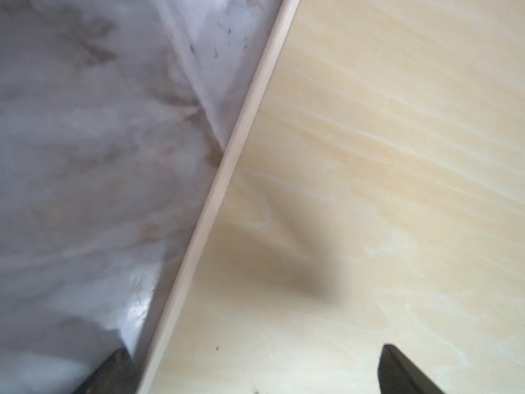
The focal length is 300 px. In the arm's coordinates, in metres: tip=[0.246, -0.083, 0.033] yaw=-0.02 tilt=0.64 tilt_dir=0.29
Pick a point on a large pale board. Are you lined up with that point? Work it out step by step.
Large pale board: pixel (451, 213)
Going straight down, the gripper lands at: (233, 328)
Offset right in the image: about 0.097 m
Offset up in the image: about 0.028 m
Image right, in the arm's axes = (cos(yaw), sin(yaw)) = (cos(-0.02), sin(-0.02)) = (1.000, -0.020)
Image up, in the arm's axes = (-sin(yaw), cos(yaw)) = (0.020, 1.000)
Move = offset right * image right + offset up * image up = 0.097 * (1.000, -0.020) + 0.028 * (0.020, 1.000) = (0.098, 0.026) m
Goal = tip + move = (0.246, -0.083) + (0.098, 0.026) = (0.344, -0.057) m
Distance to move = sqrt(0.098^2 + 0.026^2) = 0.101 m
Lined up (within 0.02 m)? 0.101 >= 0.02, so no
